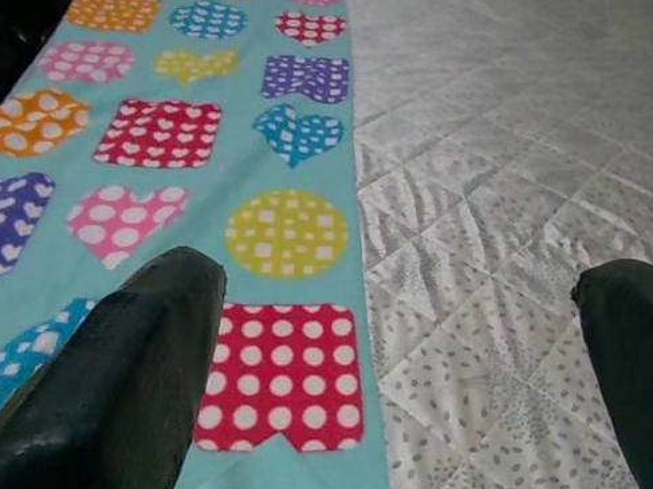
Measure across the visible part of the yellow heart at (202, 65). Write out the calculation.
Real span ≈ 12.1 cm
Edge pixels: (154, 65), (236, 65)
Span in pixels = 236 - 154 = 82 px
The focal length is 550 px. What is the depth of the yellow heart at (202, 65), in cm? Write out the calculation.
Depth = focal length · real span / span in pixels = 550 · 12.1 / 82 = 81.2 cm
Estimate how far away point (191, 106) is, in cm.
75.8
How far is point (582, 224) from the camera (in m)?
0.697
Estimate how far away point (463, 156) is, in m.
0.771
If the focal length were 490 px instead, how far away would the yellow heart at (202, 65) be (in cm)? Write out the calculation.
Depth = focal length · real span / span in pixels = 490 · 12.1 / 82 = 72.3 cm
